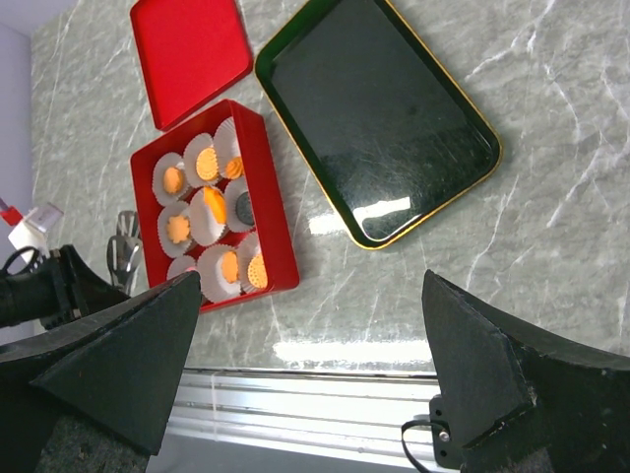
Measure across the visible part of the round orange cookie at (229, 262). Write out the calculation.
Real size ≈ 4.1 cm
Edge pixels: (229, 251), (229, 282)
Apparent size = 282 − 251 = 31 px
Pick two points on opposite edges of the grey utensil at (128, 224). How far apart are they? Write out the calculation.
Real size ≈ 4.2 cm
Edge pixels: (128, 211), (128, 236)
Apparent size = 236 − 211 = 25 px
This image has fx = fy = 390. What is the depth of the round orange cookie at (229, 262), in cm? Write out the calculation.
Depth = focal length × real size ÷ apparent size = 390 × 4.1 ÷ 31 = 51.6 cm
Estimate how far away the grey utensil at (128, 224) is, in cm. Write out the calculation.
Depth = focal length × real size ÷ apparent size = 390 × 4.2 ÷ 25 = 65.5 cm
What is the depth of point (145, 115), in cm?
64.7
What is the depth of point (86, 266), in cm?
49.8
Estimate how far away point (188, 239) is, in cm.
56.1
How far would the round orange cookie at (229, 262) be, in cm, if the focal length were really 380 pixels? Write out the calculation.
Depth = focal length × real size ÷ apparent size = 380 × 4.1 ÷ 31 = 50.3 cm
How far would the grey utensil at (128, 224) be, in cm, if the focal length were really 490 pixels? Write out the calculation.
Depth = focal length × real size ÷ apparent size = 490 × 4.2 ÷ 25 = 82.3 cm
